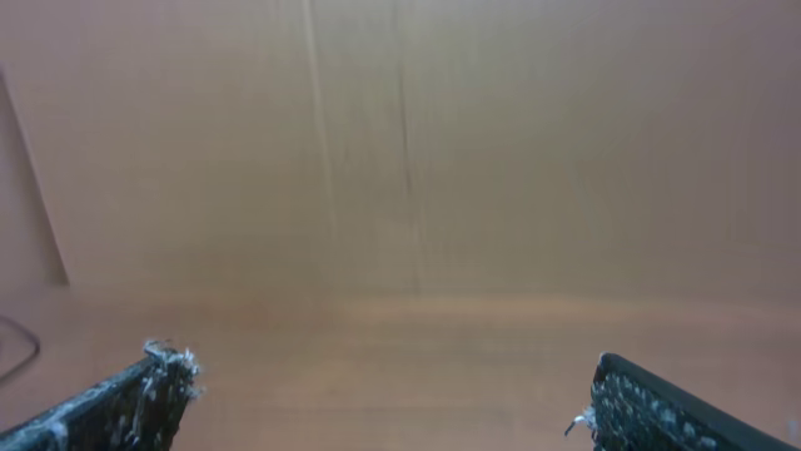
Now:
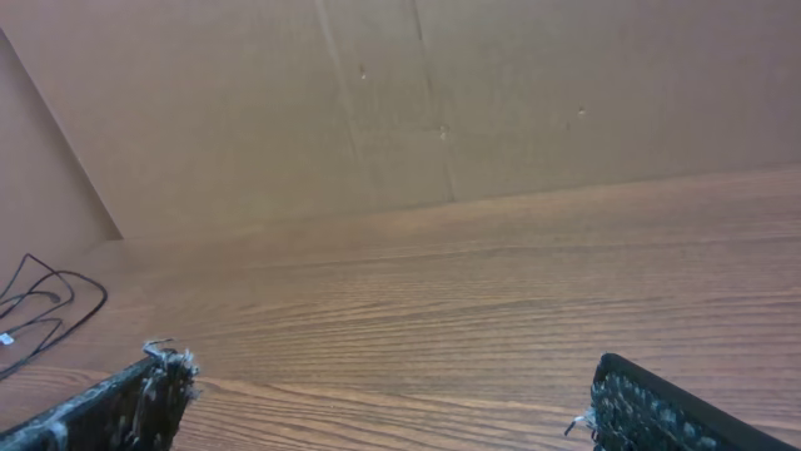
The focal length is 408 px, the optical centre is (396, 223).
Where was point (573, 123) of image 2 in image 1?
[534, 238]
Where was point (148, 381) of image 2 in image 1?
on the gripper
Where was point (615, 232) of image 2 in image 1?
[565, 347]
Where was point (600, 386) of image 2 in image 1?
on the gripper
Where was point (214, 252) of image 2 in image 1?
[169, 315]
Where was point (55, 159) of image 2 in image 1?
[20, 196]
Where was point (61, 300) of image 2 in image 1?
out of view
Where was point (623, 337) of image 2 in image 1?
out of view
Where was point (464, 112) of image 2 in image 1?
[438, 213]
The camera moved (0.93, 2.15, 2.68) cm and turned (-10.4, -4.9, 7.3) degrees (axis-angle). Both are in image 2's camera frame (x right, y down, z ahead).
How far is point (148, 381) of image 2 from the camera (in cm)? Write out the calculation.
In image 1: it moves with the camera, so can't triangulate
Depth ~ 7.8 cm
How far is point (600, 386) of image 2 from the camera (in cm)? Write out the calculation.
In image 1: it moves with the camera, so can't triangulate
Depth ~ 9.3 cm
